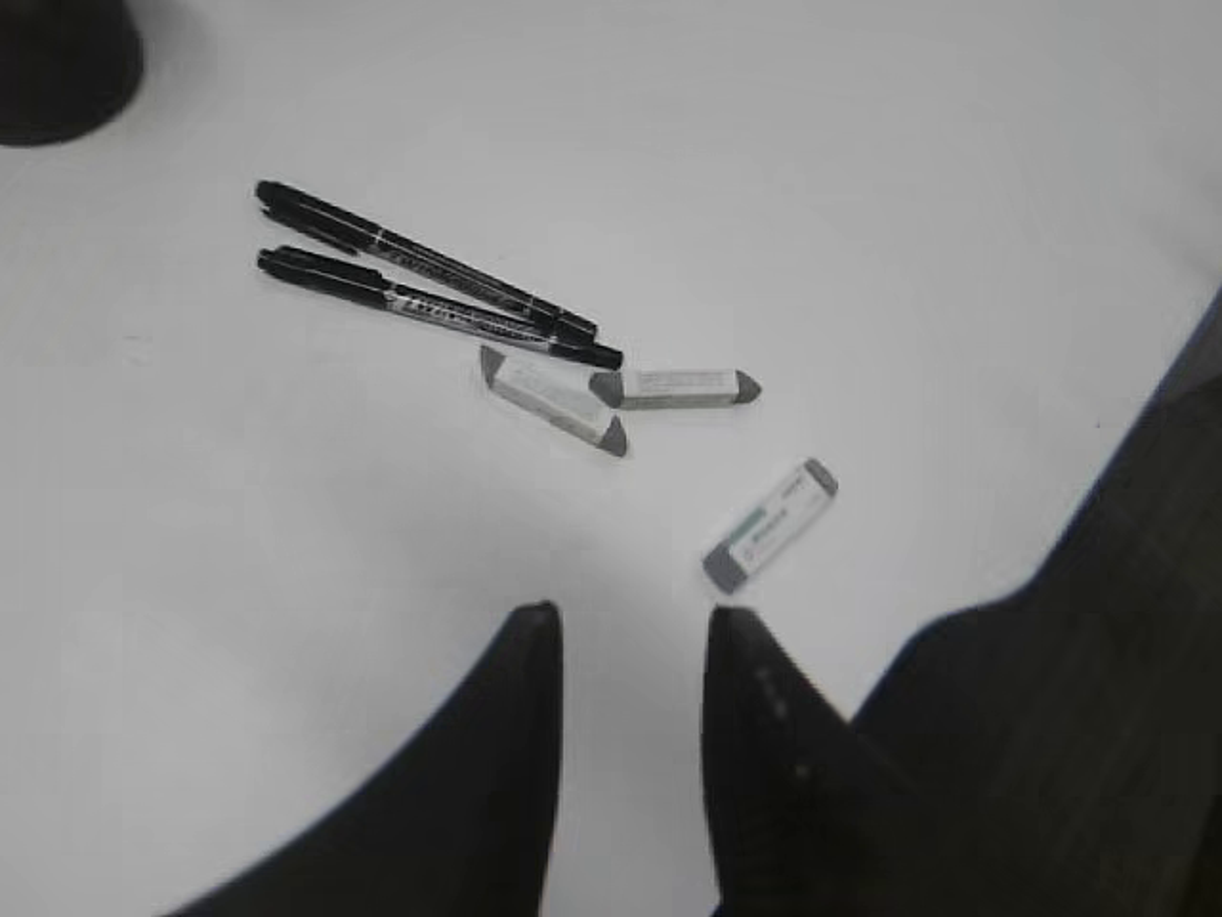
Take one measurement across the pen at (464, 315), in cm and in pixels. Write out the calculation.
Real size ~ 13.4 cm
Endpoints: (258, 255), (621, 361)
Size in pixels = sqrt((621 - 258)**2 + (361 - 255)**2) = 378 px
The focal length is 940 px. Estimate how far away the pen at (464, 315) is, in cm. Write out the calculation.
Distance from the camera = focal length * real size / size in pixels = 940 * 13.4 / 378 = 33.3 cm
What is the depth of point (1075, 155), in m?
0.428
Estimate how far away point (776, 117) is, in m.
0.403
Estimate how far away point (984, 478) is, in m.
0.362
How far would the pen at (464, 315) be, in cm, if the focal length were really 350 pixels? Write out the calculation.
Distance from the camera = focal length * real size / size in pixels = 350 * 13.4 / 378 = 12.4 cm
